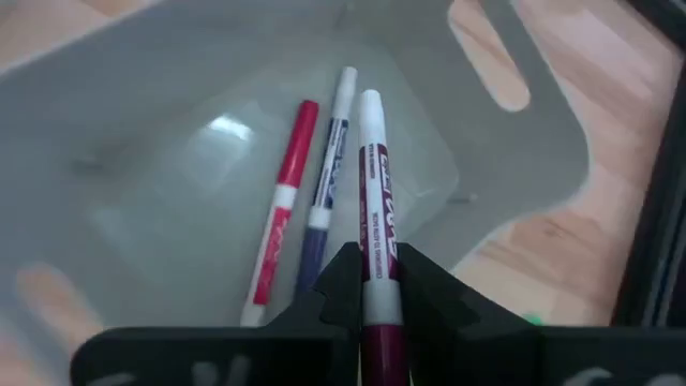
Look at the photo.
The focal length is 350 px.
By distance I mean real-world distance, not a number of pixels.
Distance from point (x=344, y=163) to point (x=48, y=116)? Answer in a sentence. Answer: The direct distance between point (x=48, y=116) and point (x=344, y=163) works out to 14.4 cm.
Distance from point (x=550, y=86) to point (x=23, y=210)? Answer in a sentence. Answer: The direct distance between point (x=23, y=210) and point (x=550, y=86) works out to 24.0 cm.
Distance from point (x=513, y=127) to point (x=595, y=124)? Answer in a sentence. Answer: The direct distance between point (x=595, y=124) and point (x=513, y=127) works out to 14.0 cm.
